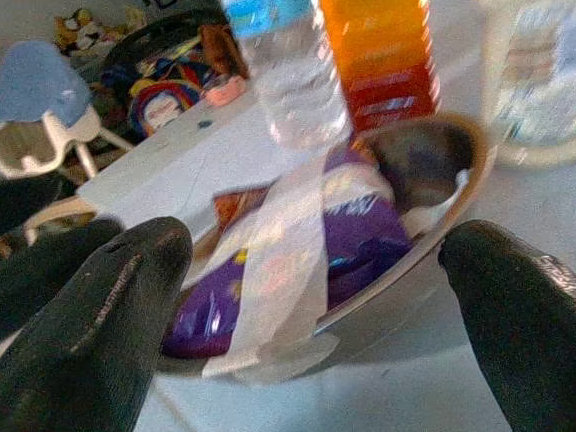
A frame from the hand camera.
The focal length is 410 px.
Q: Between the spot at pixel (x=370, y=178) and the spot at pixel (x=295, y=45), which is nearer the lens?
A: The spot at pixel (x=370, y=178).
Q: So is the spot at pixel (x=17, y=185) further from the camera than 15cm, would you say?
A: Yes.
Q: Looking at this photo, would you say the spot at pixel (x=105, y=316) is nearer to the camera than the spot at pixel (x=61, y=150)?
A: Yes.
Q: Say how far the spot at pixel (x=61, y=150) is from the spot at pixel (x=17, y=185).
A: 98.2cm.
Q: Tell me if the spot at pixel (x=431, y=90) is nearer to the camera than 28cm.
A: Yes.
